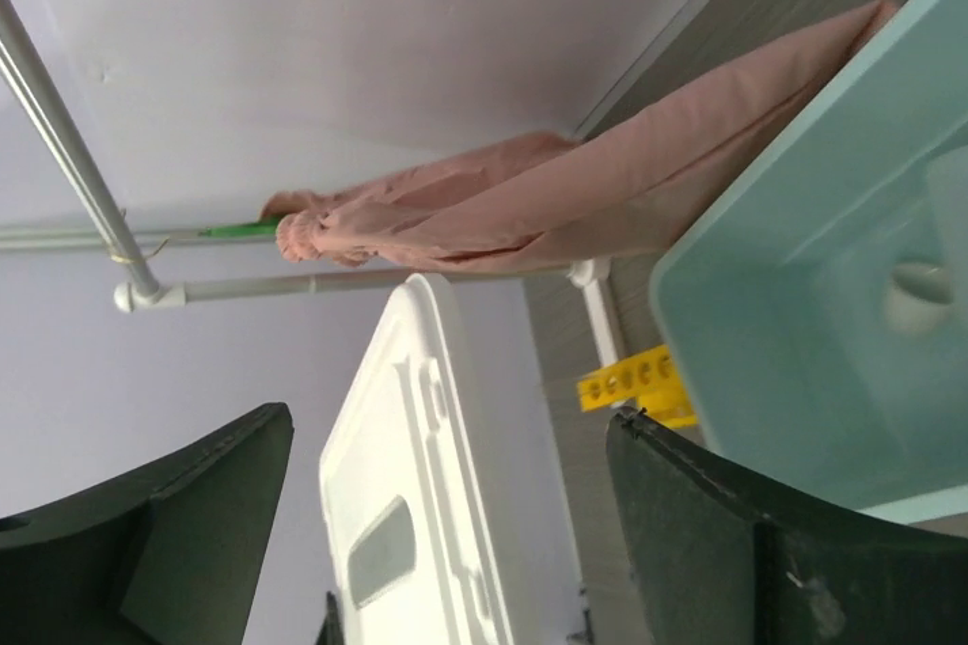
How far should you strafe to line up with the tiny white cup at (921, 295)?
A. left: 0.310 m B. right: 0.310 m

B

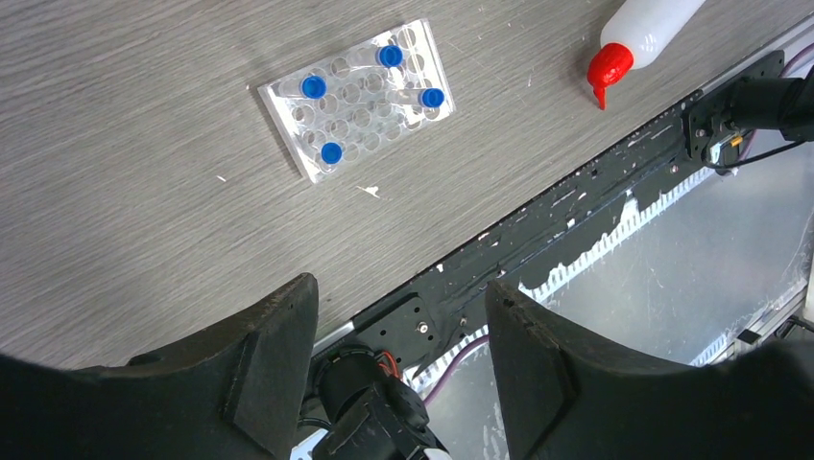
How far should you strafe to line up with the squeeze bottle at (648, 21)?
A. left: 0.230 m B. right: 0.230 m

B

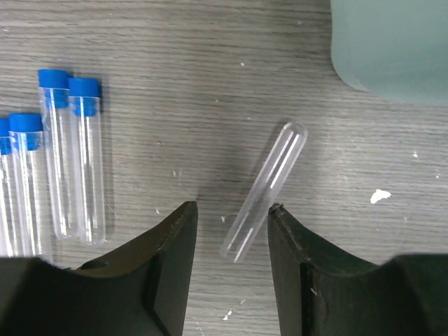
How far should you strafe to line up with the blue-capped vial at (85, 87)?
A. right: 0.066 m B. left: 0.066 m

B

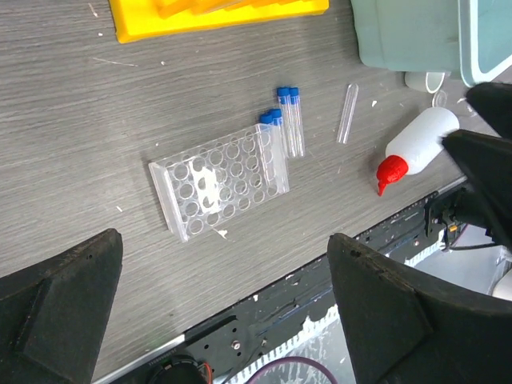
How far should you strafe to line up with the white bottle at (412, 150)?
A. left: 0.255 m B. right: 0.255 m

B

